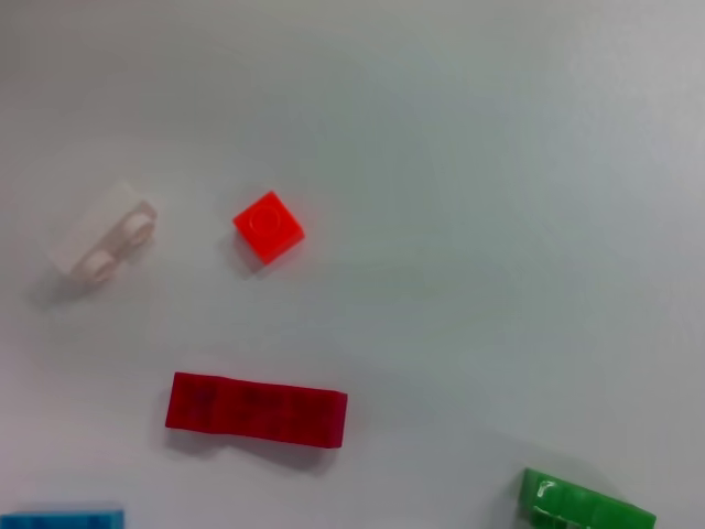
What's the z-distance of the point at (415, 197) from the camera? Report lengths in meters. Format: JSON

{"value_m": 0.209}

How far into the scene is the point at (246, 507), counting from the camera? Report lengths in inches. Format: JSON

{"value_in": 7.6}

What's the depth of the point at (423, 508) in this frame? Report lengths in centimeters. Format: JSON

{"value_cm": 19.0}

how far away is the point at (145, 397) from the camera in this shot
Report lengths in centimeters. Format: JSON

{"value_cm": 20.0}

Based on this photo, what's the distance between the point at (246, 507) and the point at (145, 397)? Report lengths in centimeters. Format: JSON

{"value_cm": 4.4}

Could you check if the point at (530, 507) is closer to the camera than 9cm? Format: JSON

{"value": false}

